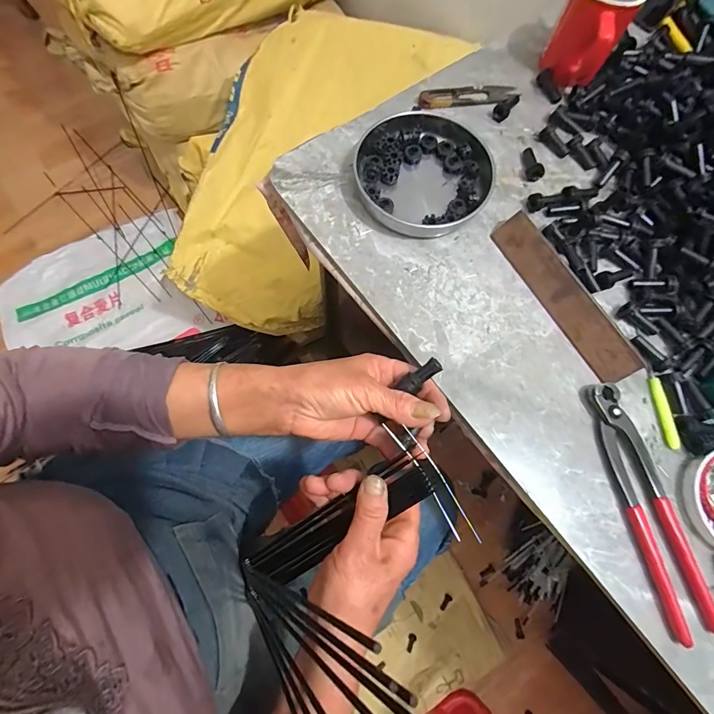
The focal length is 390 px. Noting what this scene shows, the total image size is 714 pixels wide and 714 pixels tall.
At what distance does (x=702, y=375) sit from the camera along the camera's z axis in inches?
14.25

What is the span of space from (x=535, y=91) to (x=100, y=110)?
5.880 feet

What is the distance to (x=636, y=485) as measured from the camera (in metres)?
0.33

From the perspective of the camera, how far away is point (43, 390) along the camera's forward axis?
0.28 m

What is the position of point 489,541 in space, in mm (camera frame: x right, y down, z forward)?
(361, 505, 1060)

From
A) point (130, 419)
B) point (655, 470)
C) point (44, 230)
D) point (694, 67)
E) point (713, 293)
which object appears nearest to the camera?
point (130, 419)

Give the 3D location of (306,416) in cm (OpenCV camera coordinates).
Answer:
(-3.9, 4.5, 29.3)

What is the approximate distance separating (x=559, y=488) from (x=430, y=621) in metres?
0.88

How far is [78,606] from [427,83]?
1.891 feet

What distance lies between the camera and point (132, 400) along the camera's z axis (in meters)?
0.29

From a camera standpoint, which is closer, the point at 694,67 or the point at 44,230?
the point at 694,67

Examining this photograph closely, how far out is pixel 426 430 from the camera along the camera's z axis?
0.30 metres

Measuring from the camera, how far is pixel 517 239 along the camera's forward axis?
0.39 metres

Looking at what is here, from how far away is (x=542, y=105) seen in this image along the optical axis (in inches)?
18.16

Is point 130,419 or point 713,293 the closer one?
point 130,419

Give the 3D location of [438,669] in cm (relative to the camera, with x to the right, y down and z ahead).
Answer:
(19.8, 75.8, 94.2)

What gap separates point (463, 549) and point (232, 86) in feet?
4.28

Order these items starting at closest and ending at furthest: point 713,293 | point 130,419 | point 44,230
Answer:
point 130,419
point 713,293
point 44,230

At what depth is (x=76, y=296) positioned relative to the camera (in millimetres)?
1235

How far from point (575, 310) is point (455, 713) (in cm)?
103.1

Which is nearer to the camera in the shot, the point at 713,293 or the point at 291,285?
the point at 713,293

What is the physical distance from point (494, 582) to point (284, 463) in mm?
815

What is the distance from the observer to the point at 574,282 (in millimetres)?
361
